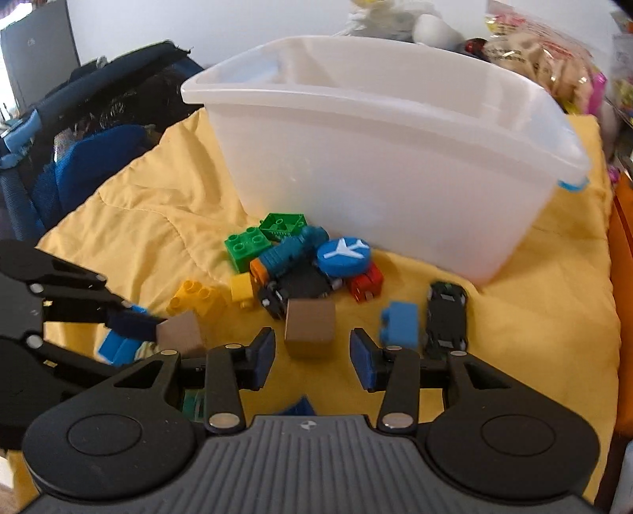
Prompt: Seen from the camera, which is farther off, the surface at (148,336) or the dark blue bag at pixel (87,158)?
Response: The dark blue bag at pixel (87,158) sits farther back.

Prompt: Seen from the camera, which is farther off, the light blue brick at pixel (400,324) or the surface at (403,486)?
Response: The light blue brick at pixel (400,324) sits farther back.

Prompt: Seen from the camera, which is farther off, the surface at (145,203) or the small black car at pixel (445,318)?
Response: The surface at (145,203) sits farther back.

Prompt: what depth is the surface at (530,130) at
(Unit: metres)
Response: Roughly 0.181 m.

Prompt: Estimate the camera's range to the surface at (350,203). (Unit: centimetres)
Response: It's about 20.4 cm away.

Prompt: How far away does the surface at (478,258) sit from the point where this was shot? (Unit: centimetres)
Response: 18.9 cm or so.

